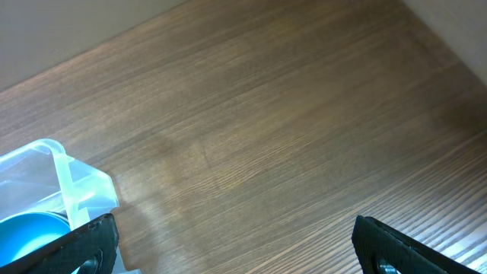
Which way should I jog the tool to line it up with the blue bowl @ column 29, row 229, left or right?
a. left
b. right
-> a
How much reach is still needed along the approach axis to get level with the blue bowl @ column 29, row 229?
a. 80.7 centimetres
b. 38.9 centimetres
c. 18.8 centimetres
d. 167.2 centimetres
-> c
